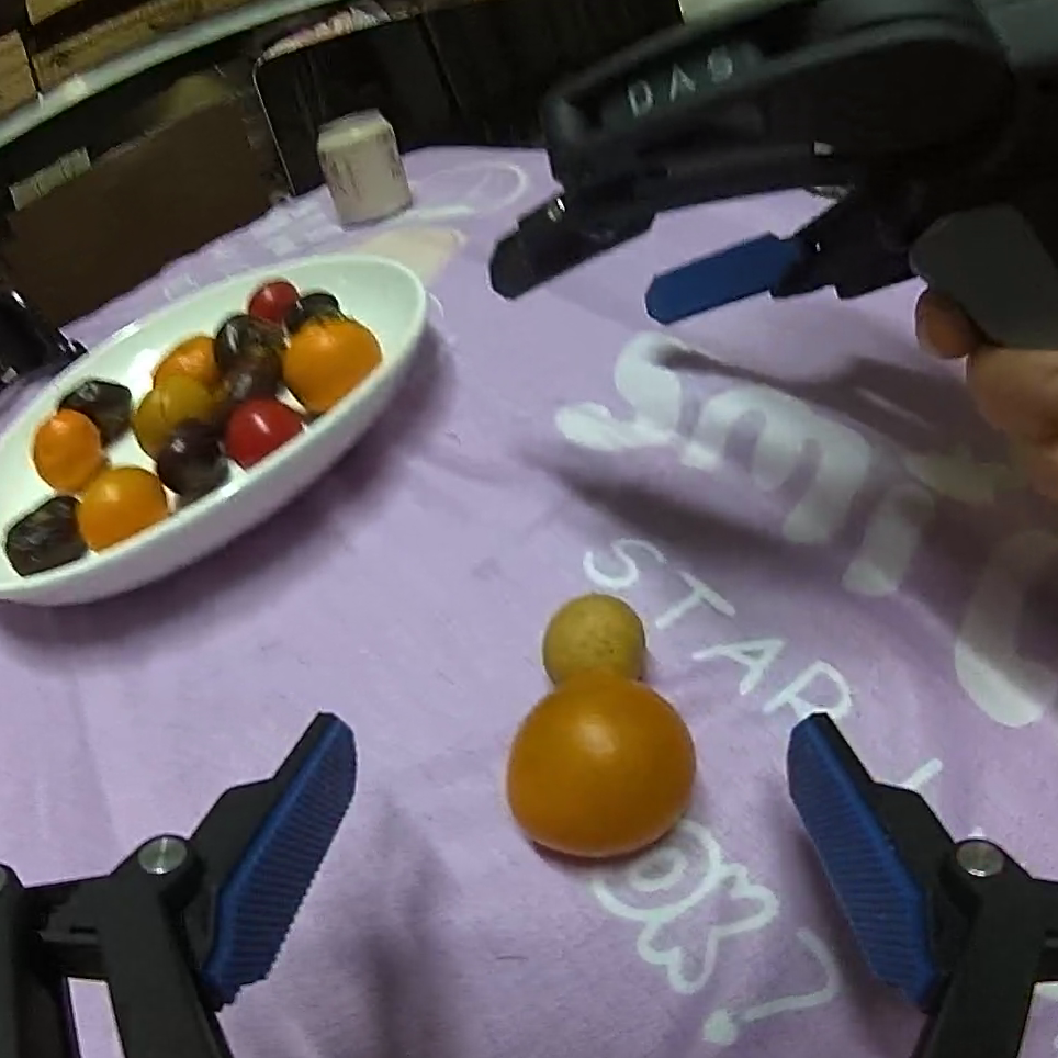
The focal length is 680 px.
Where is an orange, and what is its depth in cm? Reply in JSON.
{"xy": [601, 763], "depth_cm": 11.5}
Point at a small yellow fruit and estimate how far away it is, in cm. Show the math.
Position in the image: (596, 633)
Edge pixels: (542, 641), (644, 634)
Size in the image = sqrt((644 - 542)^2 + (641 - 634)^2) = 102 px
Physical size: about 2.3 cm
Depth = focal length * physical size / size in the image = 680 * 2.3 / 102 = 15.3 cm
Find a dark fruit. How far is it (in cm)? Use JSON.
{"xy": [47, 540], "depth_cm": 20.7}
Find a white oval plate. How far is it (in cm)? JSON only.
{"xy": [376, 292], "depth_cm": 31.5}
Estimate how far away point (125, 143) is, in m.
0.856
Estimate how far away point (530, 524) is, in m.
0.207
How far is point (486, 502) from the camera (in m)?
0.218
